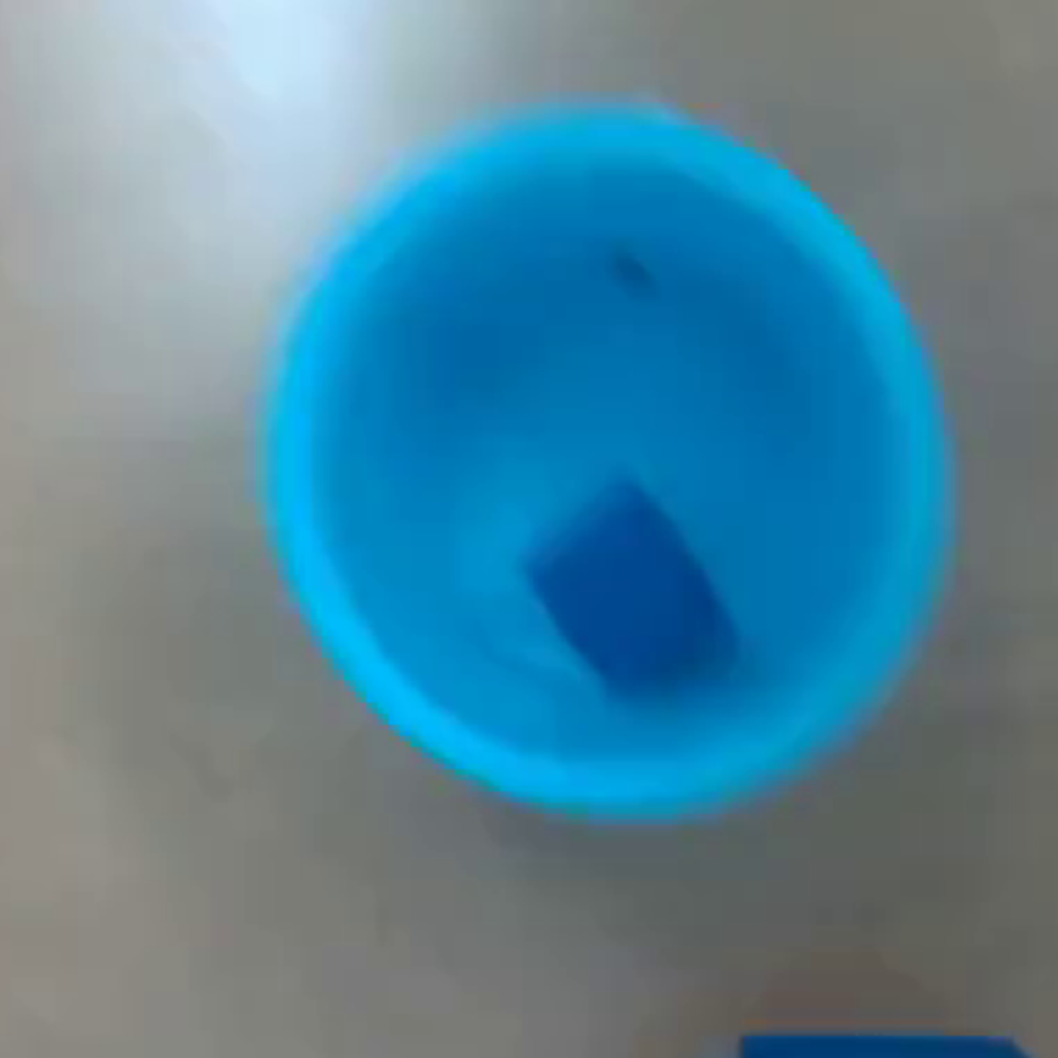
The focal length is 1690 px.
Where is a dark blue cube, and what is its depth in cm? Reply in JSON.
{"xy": [628, 584], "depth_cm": 29.2}
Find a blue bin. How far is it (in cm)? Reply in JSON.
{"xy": [601, 454], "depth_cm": 31.7}
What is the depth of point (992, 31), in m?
0.310
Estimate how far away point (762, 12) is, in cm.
31.1
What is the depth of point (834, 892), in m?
0.332
